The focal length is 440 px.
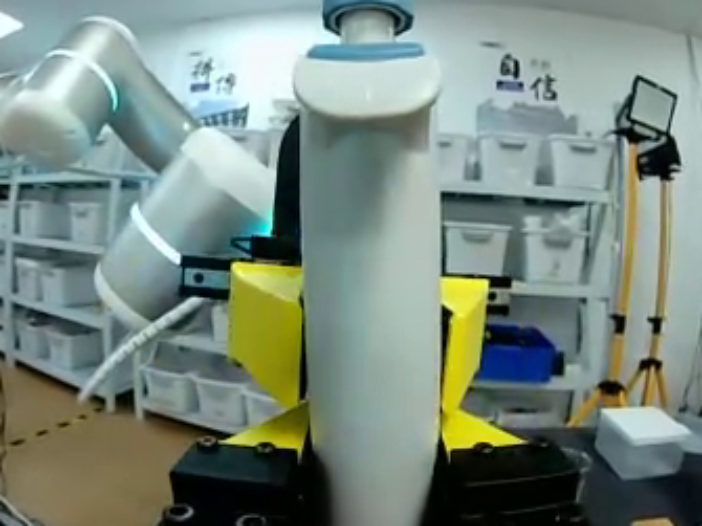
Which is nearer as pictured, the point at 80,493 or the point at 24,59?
the point at 80,493

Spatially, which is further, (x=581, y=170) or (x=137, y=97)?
(x=581, y=170)

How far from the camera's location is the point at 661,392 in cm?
171.2

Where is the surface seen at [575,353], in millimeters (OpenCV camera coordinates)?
(1225, 508, 2182)

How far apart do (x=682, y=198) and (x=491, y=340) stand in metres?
1.458

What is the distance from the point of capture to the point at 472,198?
220.6 cm

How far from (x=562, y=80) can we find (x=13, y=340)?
4173 mm

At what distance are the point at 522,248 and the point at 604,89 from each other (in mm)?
1255

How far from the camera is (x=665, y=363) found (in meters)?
2.046

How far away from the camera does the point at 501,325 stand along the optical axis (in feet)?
7.592

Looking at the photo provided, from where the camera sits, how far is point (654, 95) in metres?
1.415

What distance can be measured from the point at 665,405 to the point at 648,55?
2.071 meters

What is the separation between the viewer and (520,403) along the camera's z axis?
83.27 inches

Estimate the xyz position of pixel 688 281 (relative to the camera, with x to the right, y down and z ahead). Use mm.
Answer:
(1954, 131, 2030)

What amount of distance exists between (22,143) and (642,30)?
10.145 ft

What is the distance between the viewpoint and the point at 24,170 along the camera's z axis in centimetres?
266.8

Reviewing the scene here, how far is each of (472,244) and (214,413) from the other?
1.503m

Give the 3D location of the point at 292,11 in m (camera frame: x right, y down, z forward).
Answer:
(-0.413, -1.665, 2.595)

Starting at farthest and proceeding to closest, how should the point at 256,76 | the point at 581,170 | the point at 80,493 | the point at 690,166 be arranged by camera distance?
1. the point at 256,76
2. the point at 690,166
3. the point at 581,170
4. the point at 80,493

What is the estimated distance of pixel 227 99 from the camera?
268.0cm

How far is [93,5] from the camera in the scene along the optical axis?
7.928ft

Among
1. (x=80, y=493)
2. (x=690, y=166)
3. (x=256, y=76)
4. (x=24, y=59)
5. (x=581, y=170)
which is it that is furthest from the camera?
(x=24, y=59)
